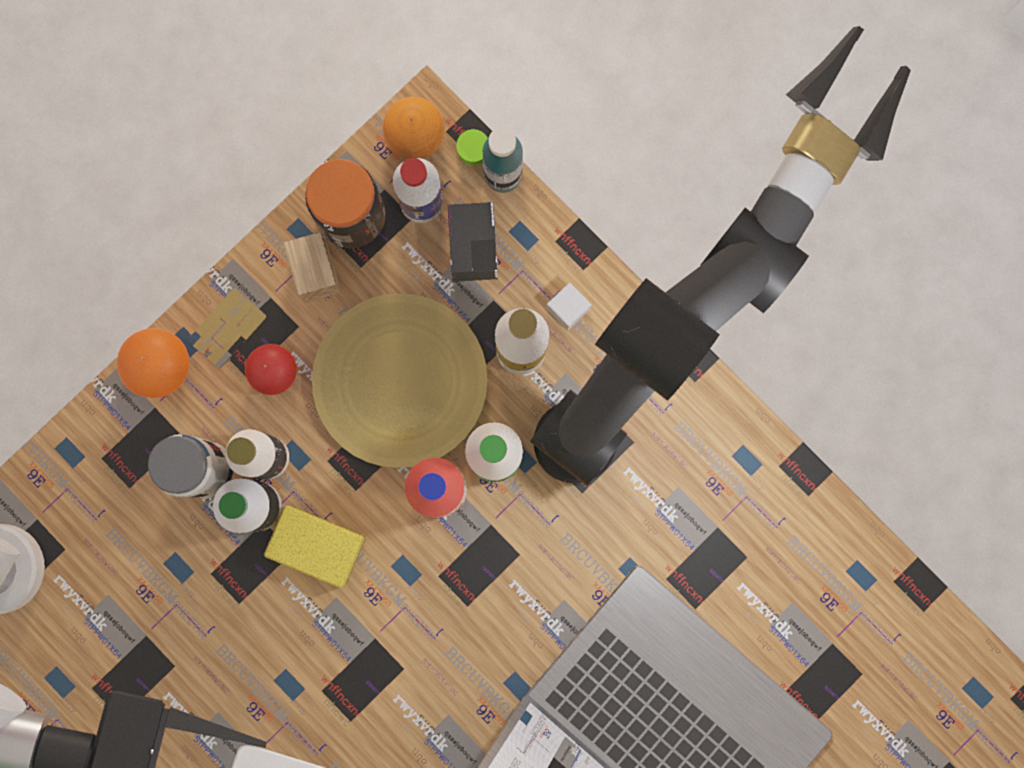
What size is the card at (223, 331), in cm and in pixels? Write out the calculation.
Physical size ≈ 8.6 cm
Opposite edges: (203, 354), (250, 302)
Apparent size = sqrt((250 - 203)^2 + (354 - 302)^2) = 70 px
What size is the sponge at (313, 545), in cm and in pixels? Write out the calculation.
Physical size ≈ 10.1 cm
Opposite edges: (275, 530), (354, 563)
Apparent size = sqrt((354 - 275)^2 + (563 - 530)^2) = 86 px
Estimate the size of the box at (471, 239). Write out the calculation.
Physical size ≈ 9.1 cm
Opposite edges: (470, 203), (474, 280)
Apparent size = sqrt((474 - 470)^2 + (280 - 203)^2) = 77 px
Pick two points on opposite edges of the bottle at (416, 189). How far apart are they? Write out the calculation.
Physical size ≈ 5.2 cm
Opposite edges: (397, 195), (440, 184)
Apparent size = sqrt((440 - 397)^2 + (195 - 184)^2) = 44 px
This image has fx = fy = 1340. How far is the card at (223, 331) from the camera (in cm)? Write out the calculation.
Depth = focal length * physical size / apparent size = 1340 * 8.6 / 70 = 164.6 cm
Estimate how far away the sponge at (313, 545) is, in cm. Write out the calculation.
Depth = focal length * physical size / apparent size = 1340 * 10.1 / 86 = 157.4 cm
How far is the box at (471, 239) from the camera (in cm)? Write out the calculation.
Depth = focal length * physical size / apparent size = 1340 * 9.1 / 77 = 158.4 cm
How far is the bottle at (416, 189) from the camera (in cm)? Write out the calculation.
Depth = focal length * physical size / apparent size = 1340 * 5.2 / 44 = 158.4 cm
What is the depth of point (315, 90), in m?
2.493
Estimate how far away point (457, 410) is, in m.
1.614
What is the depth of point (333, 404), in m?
1.613
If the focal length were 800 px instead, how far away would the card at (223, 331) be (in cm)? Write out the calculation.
Depth = focal length * physical size / apparent size = 800 * 8.6 / 70 = 98.3 cm
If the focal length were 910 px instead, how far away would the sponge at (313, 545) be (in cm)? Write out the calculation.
Depth = focal length * physical size / apparent size = 910 * 10.1 / 86 = 106.9 cm
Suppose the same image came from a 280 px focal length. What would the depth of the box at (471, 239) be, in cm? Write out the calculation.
Depth = focal length * physical size / apparent size = 280 * 9.1 / 77 = 33.1 cm
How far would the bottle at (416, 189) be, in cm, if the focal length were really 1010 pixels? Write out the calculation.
Depth = focal length * physical size / apparent size = 1010 * 5.2 / 44 = 119.4 cm
